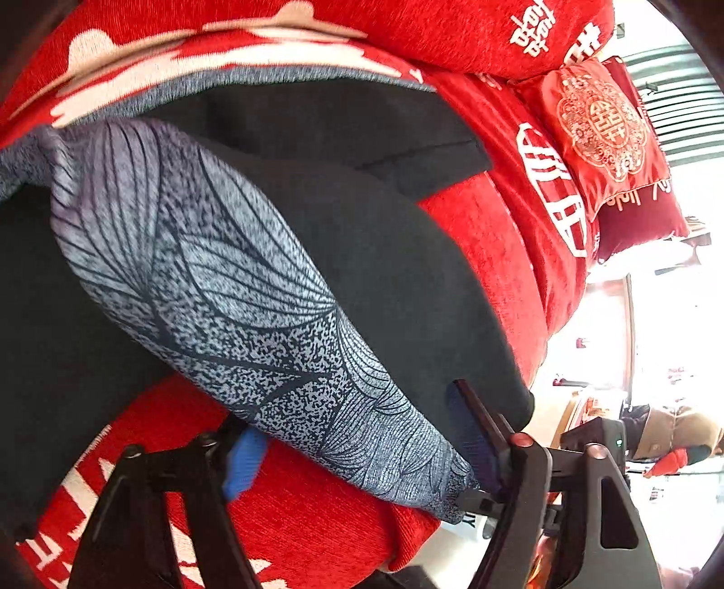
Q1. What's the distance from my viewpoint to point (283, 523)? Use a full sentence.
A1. Measured from the camera, point (283, 523) is 4.4 inches away.

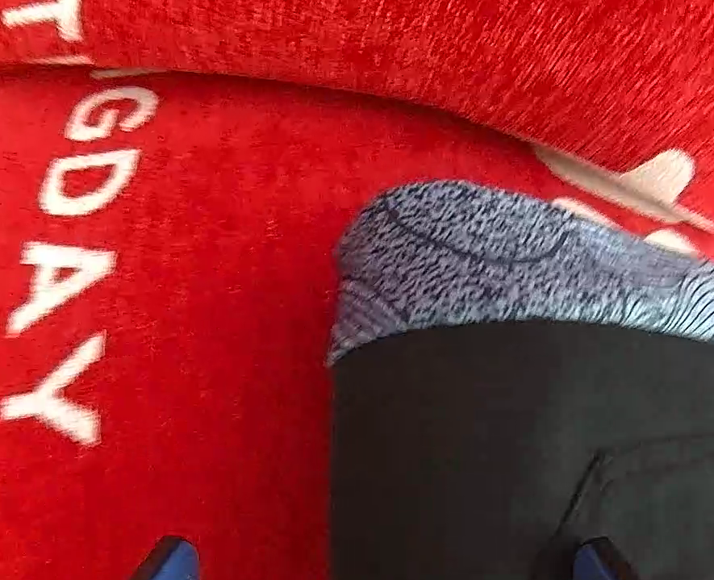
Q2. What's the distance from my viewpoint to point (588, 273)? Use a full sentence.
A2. Measured from the camera, point (588, 273) is 5.3 inches away.

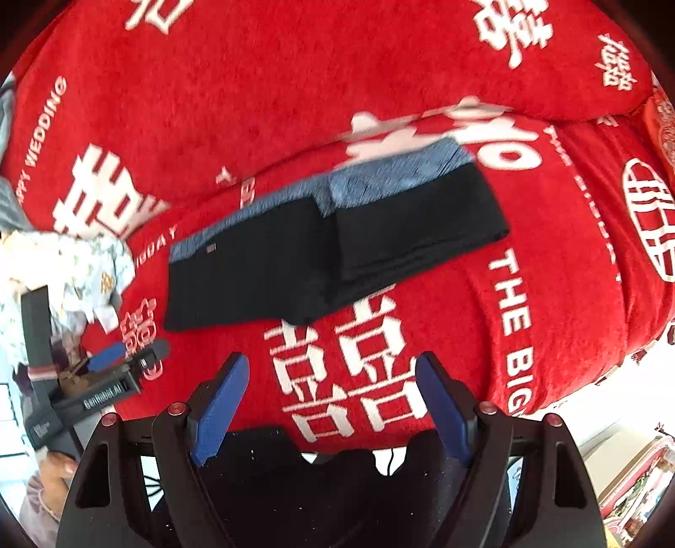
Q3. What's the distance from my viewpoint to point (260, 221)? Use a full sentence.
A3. Measured from the camera, point (260, 221) is 15.5 inches away.

